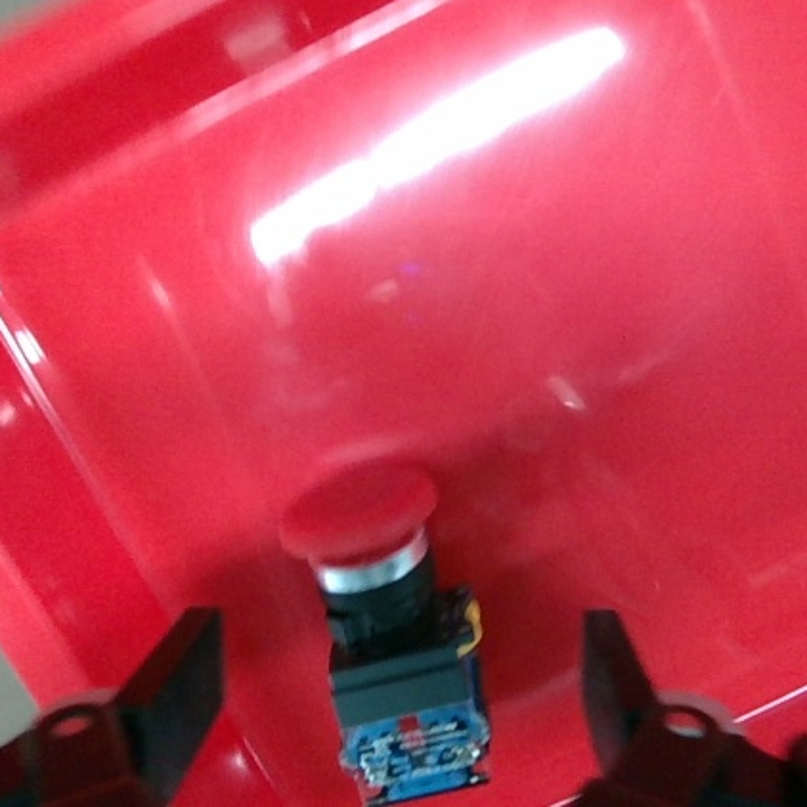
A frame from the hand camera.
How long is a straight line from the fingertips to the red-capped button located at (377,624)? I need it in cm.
About 0.7 cm straight-line.
